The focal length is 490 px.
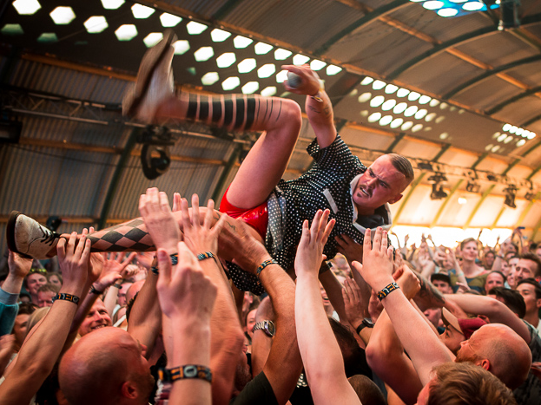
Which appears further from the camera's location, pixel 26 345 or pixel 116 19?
pixel 116 19

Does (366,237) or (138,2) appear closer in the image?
(366,237)

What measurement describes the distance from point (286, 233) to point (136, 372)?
1.26 m

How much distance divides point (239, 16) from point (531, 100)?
10.1 meters

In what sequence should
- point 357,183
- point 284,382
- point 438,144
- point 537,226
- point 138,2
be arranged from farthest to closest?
point 537,226 > point 438,144 > point 138,2 > point 357,183 > point 284,382

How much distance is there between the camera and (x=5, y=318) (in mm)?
2124

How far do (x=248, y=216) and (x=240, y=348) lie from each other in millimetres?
1109

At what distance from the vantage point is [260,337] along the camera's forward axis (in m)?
1.96

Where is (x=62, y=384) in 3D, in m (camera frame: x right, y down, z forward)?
(-0.59, 0.52, 1.38)

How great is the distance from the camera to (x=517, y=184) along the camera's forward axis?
1884cm

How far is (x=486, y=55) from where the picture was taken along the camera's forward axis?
37.5 ft

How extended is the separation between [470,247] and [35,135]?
7486mm

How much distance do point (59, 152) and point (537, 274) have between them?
8118 mm

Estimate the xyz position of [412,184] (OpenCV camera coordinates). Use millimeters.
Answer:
(4662, -597, 15983)

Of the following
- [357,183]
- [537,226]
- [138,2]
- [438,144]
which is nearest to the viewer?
[357,183]

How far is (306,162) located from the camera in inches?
512

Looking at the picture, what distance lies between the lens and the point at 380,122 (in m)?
12.7

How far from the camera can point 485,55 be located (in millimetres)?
11383

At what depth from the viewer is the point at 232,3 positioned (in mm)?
7645

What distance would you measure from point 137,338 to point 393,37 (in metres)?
9.29

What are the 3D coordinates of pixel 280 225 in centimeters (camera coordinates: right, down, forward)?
(5, 12, 245)

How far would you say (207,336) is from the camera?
1082mm

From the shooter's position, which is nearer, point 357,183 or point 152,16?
point 357,183
